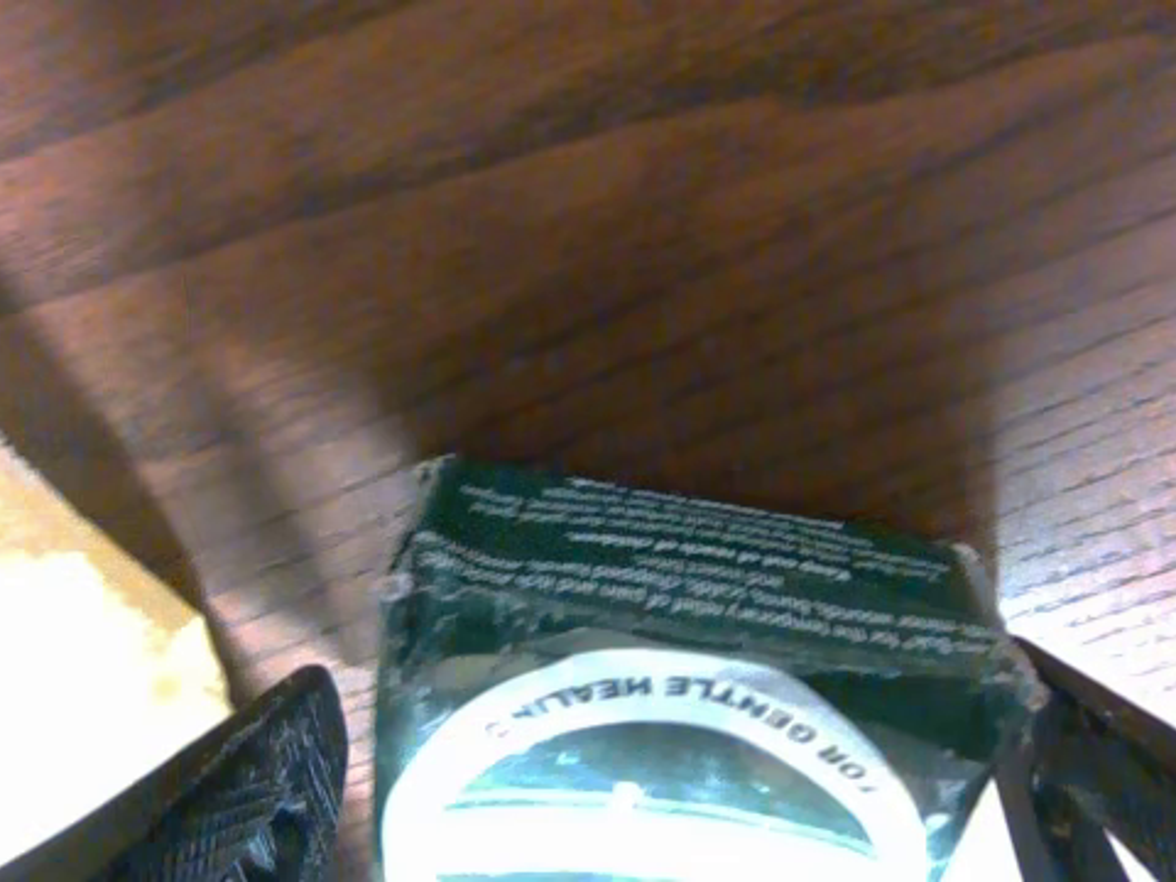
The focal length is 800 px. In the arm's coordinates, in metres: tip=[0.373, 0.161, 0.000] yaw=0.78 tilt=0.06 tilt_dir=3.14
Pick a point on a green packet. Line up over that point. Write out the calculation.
Green packet: at (709, 687)
Spot straight below the gripper: (643, 729)
Gap right in the image ≈ 0.007 m
Gap up in the image ≈ 0.021 m
Image right, in the arm's axes = (cos(yaw), sin(yaw)) = (cos(0.78), sin(0.78)) = (0.711, 0.703)
Image up, in the arm's axes = (-sin(yaw), cos(yaw)) = (-0.703, 0.711)
Move = gap right · image right + gap up · image up = 0.007 · (0.711, 0.703) + 0.021 · (-0.703, 0.711) = (-0.010, 0.020) m
Target = tip + move = (0.373, 0.161) + (-0.010, 0.020) = (0.363, 0.181) m
Length of the move = √((-0.010)² + 0.020²) = 0.022 m
Lined up before the move (within 0.02 m)? 0.022 ≥ 0.02, so no
